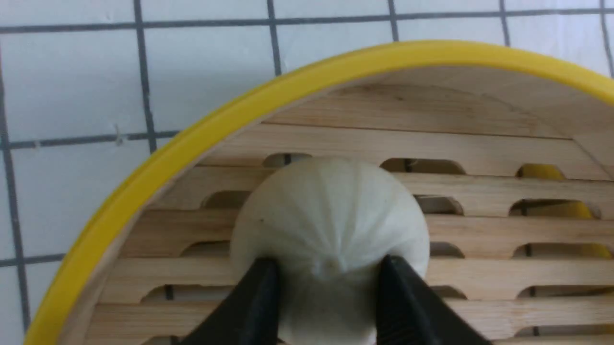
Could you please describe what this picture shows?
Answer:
A pale, rounded, bun-like object sits between dark, blurry gripper fingers over a round, slatted wooden basket with a yellow rim, which rests on a white tiled surface with dark grid lines.
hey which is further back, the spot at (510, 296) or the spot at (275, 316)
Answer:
spot at (510, 296)
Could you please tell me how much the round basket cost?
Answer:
Sorry, the photo can't tell me its price.
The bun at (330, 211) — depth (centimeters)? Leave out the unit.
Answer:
11.1
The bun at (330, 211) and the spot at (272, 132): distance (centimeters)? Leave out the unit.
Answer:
4.4
